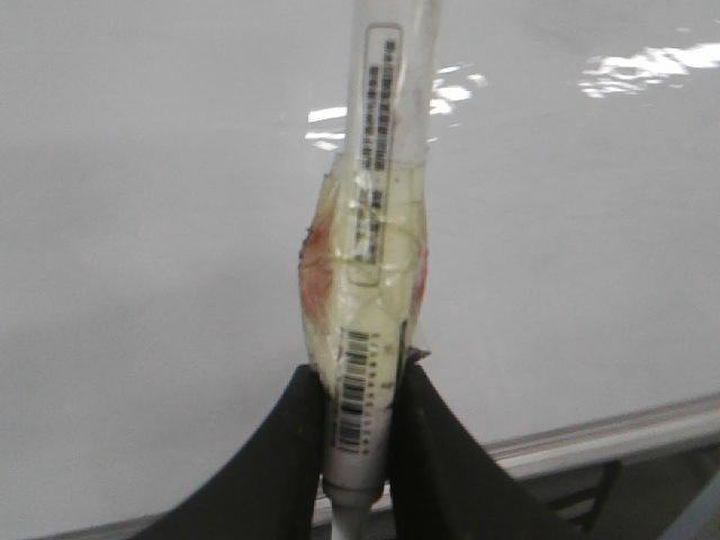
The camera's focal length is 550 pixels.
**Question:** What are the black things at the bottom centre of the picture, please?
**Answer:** The gripper's fingers

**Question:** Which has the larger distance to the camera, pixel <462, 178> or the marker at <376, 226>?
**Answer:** pixel <462, 178>

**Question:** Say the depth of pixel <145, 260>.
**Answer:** 21 centimeters

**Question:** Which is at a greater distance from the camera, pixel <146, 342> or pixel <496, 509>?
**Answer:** pixel <146, 342>

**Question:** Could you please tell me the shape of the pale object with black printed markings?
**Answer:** Long and thin, like a rod

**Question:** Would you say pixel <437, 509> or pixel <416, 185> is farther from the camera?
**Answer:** pixel <416, 185>

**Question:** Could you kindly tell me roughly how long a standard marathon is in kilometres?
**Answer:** About 42.2 kilometres

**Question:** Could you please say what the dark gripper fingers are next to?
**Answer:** They are next to the lower part of the pale, rod-like object with dark markings.

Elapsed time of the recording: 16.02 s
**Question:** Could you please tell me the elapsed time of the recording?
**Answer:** 16.02 s

